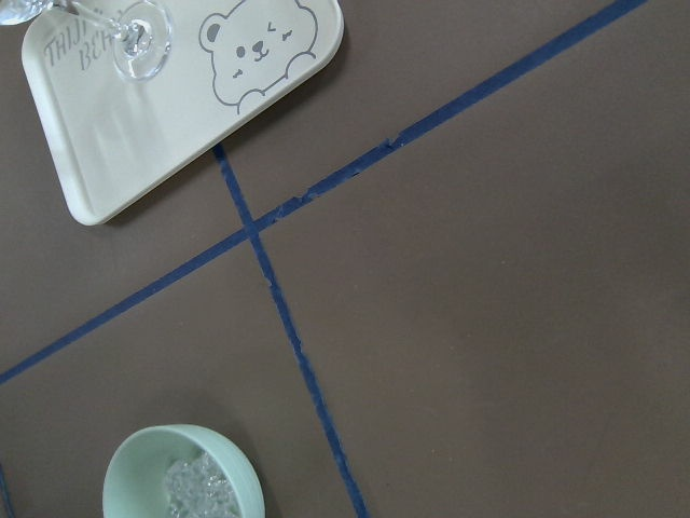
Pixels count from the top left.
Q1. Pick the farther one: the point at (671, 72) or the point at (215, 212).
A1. The point at (215, 212)

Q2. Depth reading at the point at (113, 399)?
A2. About 18.0in

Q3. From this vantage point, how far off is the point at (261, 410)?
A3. About 15.4in

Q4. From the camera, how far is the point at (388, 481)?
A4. About 13.6in

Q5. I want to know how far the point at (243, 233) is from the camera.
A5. About 15.7in

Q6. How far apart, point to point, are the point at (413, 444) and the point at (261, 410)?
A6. About 4.9in

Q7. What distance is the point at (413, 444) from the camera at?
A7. About 13.3in

